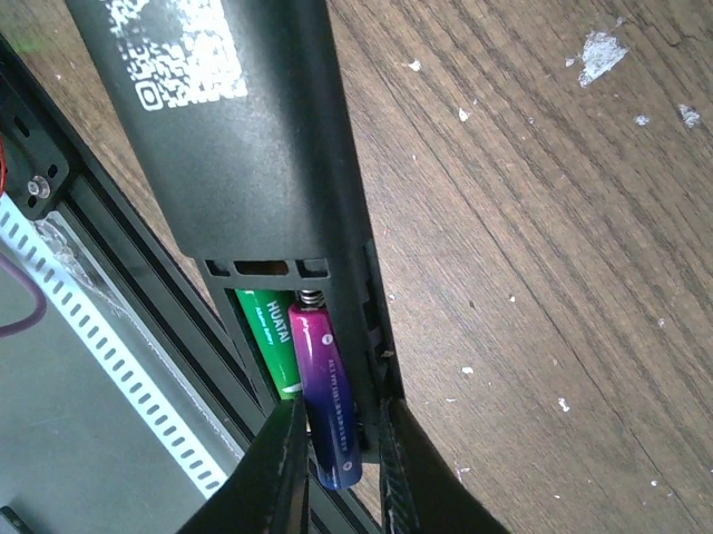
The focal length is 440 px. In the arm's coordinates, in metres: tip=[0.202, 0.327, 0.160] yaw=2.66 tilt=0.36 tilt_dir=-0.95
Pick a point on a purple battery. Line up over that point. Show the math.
Purple battery: at (321, 356)
Going straight down, the gripper lands at: (361, 423)
Error right in the image ≈ -0.005 m
Error up in the image ≈ 0.020 m
Image right, in the arm's axes = (cos(yaw), sin(yaw)) = (cos(2.66), sin(2.66)) = (-0.886, 0.463)
Image up, in the arm's axes = (-sin(yaw), cos(yaw)) = (-0.463, -0.886)
Move = error right × image right + error up × image up = -0.005 × (-0.886, 0.463) + 0.020 × (-0.463, -0.886) = (-0.005, -0.020) m
Target = tip + move = (0.202, 0.327) + (-0.005, -0.020) = (0.197, 0.307) m
Length of the move = √((-0.005)² + (-0.020)²) = 0.021 m
Lined up before moving (within 0.02 m)? 0.021 ≥ 0.02, so no
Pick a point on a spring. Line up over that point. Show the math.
Spring: at (310, 298)
Going straight down, the gripper lands at: (361, 423)
Error right in the image ≈ -0.006 m
Error up in the image ≈ 0.032 m
Image right, in the arm's axes = (cos(yaw), sin(yaw)) = (cos(2.66), sin(2.66)) = (-0.886, 0.463)
Image up, in the arm's axes = (-sin(yaw), cos(yaw)) = (-0.463, -0.886)
Move = error right × image right + error up × image up = -0.006 × (-0.886, 0.463) + 0.032 × (-0.463, -0.886) = (-0.010, -0.031) m
Target = tip + move = (0.202, 0.327) + (-0.010, -0.031) = (0.192, 0.296) m
Length of the move = √((-0.010)² + (-0.031)²) = 0.033 m
Lined up before moving (within 0.02 m)? 0.033 ≥ 0.02, so no
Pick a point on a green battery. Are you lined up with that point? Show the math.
Green battery: at (265, 334)
Going straight down, the gripper lands at: (361, 423)
Error right in the image ≈ -0.017 m
Error up in the image ≈ 0.023 m
Image right, in the arm's axes = (cos(yaw), sin(yaw)) = (cos(2.66), sin(2.66)) = (-0.886, 0.463)
Image up, in the arm's axes = (-sin(yaw), cos(yaw)) = (-0.463, -0.886)
Move = error right × image right + error up × image up = -0.017 × (-0.886, 0.463) + 0.023 × (-0.463, -0.886) = (0.004, -0.028) m
Target = tip + move = (0.202, 0.327) + (0.004, -0.028) = (0.206, 0.299) m
Length of the move = √(0.004² + (-0.028)²) = 0.028 m
Lined up (within 0.02 m)? 0.028 ≥ 0.02, so no
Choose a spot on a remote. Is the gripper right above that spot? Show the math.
Remote: at (234, 134)
Going straight down, the gripper lands at: (361, 423)
Error right in the image ≈ -0.010 m
Error up in the image ≈ 0.061 m
Image right, in the arm's axes = (cos(yaw), sin(yaw)) = (cos(2.66), sin(2.66)) = (-0.886, 0.463)
Image up, in the arm's axes = (-sin(yaw), cos(yaw)) = (-0.463, -0.886)
Move = error right × image right + error up × image up = -0.010 × (-0.886, 0.463) + 0.061 × (-0.463, -0.886) = (-0.019, -0.059) m
Target = tip + move = (0.202, 0.327) + (-0.019, -0.059) = (0.183, 0.268) m
Length of the move = √((-0.019)² + (-0.059)²) = 0.062 m
Lined up (within 0.02 m)? 0.062 ≥ 0.02, so no
